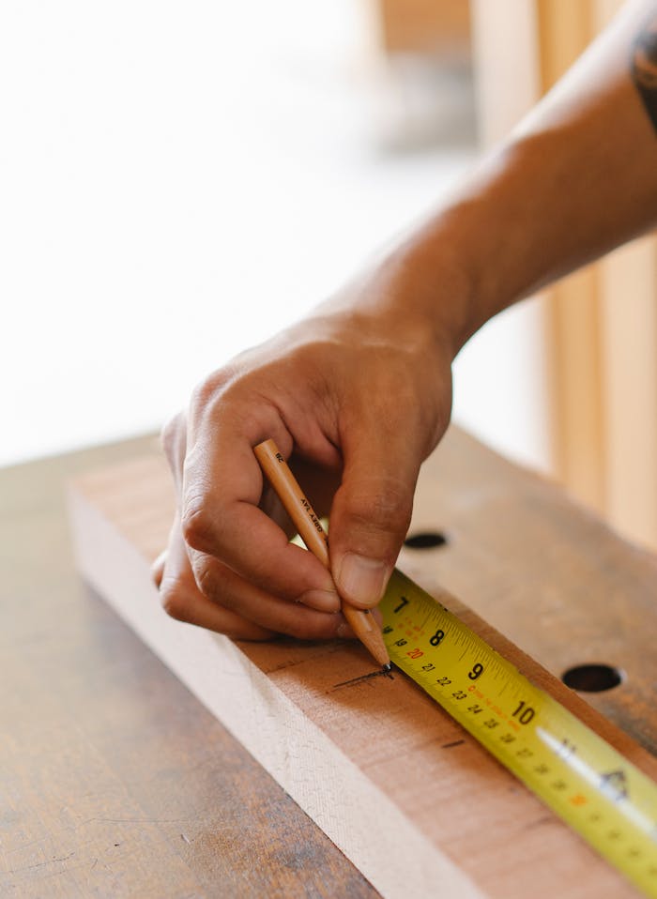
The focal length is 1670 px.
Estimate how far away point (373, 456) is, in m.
0.534
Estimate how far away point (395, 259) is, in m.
0.597
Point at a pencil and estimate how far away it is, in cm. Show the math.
Location: (315, 541)
Edges: (261, 444), (389, 669)
Size in the image = √((389 - 261)² + (669 - 444)²) = 259 px
True size ≈ 8.3 cm
Depth = focal length × true size / size in the image = 1670 × 8.3 / 259 = 53.5 cm
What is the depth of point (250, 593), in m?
0.529
